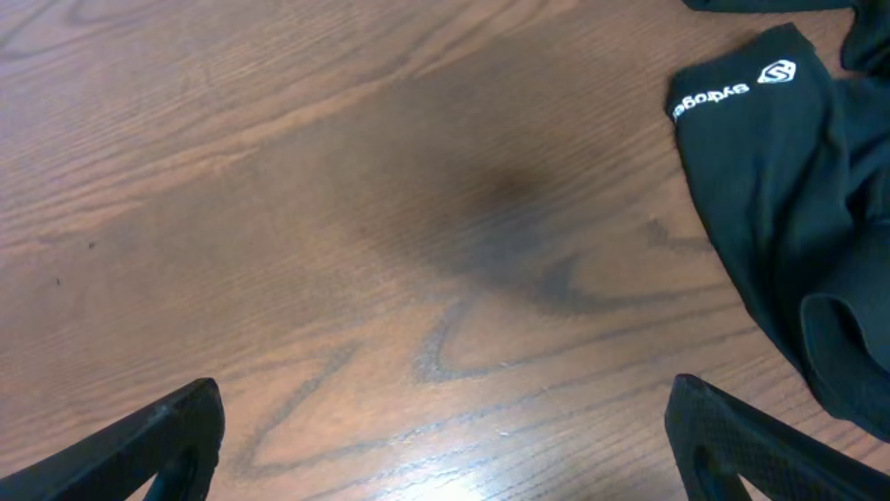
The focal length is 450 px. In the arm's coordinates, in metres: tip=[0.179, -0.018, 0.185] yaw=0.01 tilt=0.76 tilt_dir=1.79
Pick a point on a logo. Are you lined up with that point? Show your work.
Logo: pixel (776, 74)
Spot straight below the gripper: (500, 400)
Offset right in the picture ~ 0.177 m
Offset up in the picture ~ 0.192 m
Picture right, in the arm's axes = (cos(yaw), sin(yaw)) = (cos(0.01), sin(0.01)) = (1.000, 0.010)
Picture up, in the arm's axes = (-sin(yaw), cos(yaw)) = (-0.010, 1.000)
Move = offset right * picture right + offset up * picture up = 0.177 * (1.000, 0.010) + 0.192 * (-0.010, 1.000) = (0.175, 0.194) m
Target = tip + move = (0.179, -0.018) + (0.175, 0.194) = (0.354, 0.176) m
Length of the move = sqrt(0.175**2 + 0.194**2) = 0.261 m
Lined up (within 0.02 m)? 0.261 >= 0.02, so no
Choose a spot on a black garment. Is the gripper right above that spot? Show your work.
Black garment: pixel (783, 130)
Spot straight below the gripper: (500, 400)
Offset right in the picture ~ 0.175 m
Offset up in the picture ~ 0.155 m
Picture right, in the arm's axes = (cos(yaw), sin(yaw)) = (cos(0.01), sin(0.01)) = (1.000, 0.010)
Picture up, in the arm's axes = (-sin(yaw), cos(yaw)) = (-0.010, 1.000)
Move = offset right * picture right + offset up * picture up = 0.175 * (1.000, 0.010) + 0.155 * (-0.010, 1.000) = (0.173, 0.157) m
Target = tip + move = (0.179, -0.018) + (0.173, 0.157) = (0.352, 0.139) m
Length of the move = sqrt(0.173**2 + 0.157**2) = 0.234 m
Lined up (within 0.02 m)? 0.234 >= 0.02, so no
